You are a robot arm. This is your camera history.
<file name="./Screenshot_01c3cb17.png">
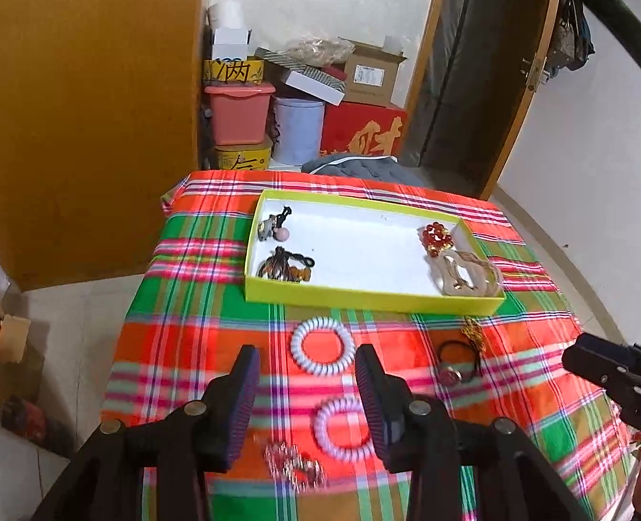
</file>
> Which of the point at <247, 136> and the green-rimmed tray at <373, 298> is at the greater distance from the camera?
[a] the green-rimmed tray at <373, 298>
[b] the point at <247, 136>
b
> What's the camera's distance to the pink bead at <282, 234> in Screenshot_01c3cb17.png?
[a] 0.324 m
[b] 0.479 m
a
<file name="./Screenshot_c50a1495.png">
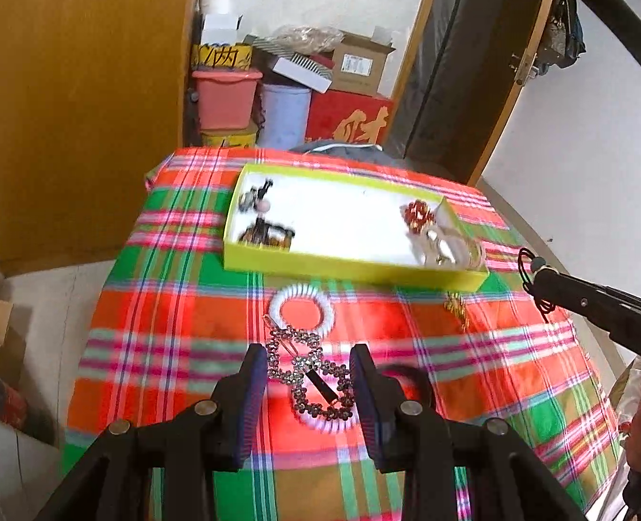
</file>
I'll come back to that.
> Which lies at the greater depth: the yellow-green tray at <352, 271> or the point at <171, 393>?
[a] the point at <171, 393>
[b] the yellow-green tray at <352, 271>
b
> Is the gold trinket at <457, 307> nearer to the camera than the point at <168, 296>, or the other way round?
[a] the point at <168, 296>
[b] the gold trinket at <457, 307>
a
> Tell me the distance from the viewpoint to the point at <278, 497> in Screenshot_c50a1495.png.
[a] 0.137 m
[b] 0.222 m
a
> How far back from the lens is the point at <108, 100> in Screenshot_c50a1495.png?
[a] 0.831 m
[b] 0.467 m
b
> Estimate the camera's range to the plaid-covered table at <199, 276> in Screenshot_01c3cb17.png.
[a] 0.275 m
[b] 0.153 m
a
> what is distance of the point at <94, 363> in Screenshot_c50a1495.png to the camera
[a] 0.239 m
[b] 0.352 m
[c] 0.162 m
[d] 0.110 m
c
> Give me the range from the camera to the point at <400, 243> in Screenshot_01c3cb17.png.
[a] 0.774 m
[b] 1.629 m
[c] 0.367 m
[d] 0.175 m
c
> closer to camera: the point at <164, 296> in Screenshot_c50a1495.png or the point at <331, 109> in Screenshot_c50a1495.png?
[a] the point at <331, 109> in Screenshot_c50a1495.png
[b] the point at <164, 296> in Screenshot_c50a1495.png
b
